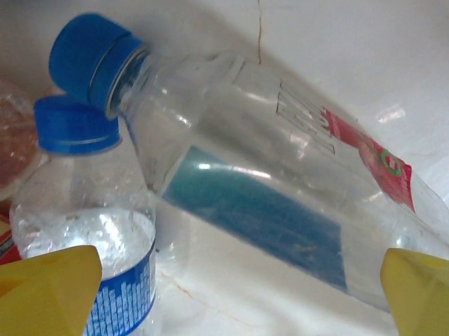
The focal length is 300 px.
<question>Which half of the frame is the worse place to drop a tool that must not touch the blue-labelled bottle located at x=87, y=197, left or right?</question>
<answer>Left</answer>
<question>Does the blue-labelled bottle located at x=87, y=197 come after or before the image centre in a left-to-right scan?</question>
<answer>Before</answer>
<question>Of the two sideways gaps around the blue cap located at x=72, y=128, is the gap to the left border the larger one?</question>
<answer>No</answer>
<question>In an image editor, if I drag the gripper horizontally until it overlaps the blue cap located at x=72, y=128, which direction, left or right, do I drag?</question>
<answer>Left</answer>
